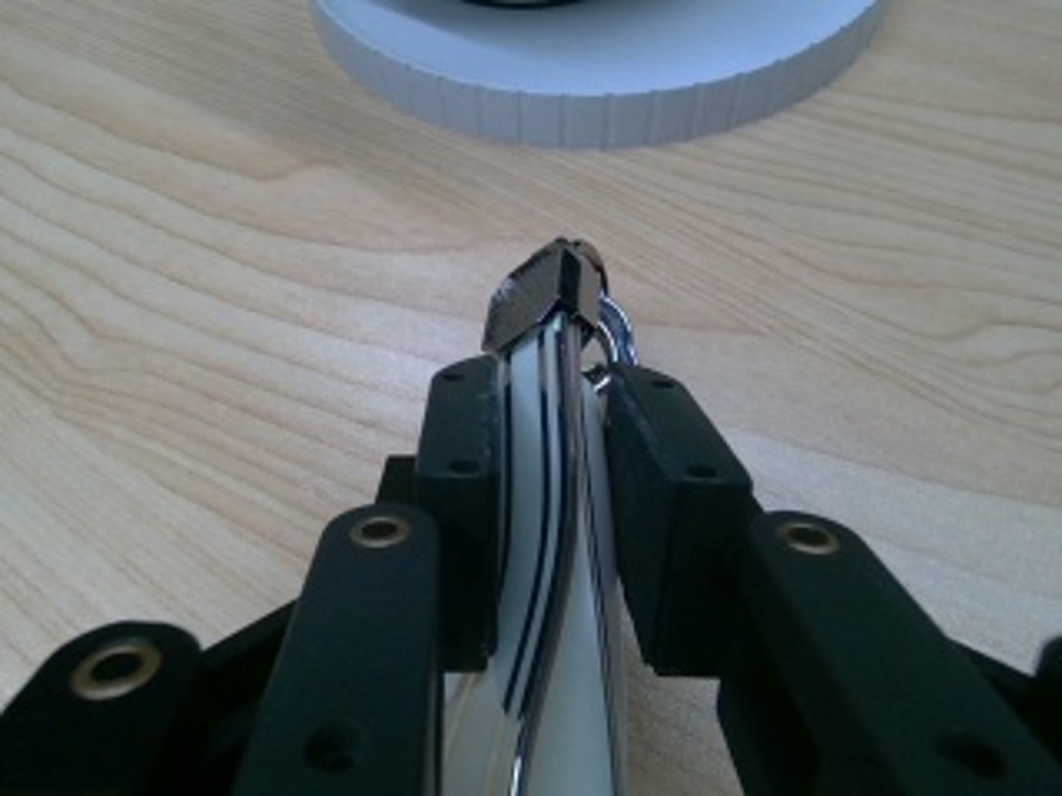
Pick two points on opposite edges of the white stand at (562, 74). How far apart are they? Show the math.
Physical size ≈ 12.2 cm
Edges: (350, 74), (834, 74)
Apparent size = 834 − 350 = 484 px
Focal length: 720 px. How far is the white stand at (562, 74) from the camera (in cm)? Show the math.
Distance = focal length × physical size / apparent size = 720 × 12.2 / 484 = 18.1 cm
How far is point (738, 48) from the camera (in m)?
0.167
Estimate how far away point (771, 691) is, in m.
0.067
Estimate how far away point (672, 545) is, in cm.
7.7
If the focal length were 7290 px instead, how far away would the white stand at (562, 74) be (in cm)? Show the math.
Distance = focal length × physical size / apparent size = 7290 × 12.2 / 484 = 183.8 cm
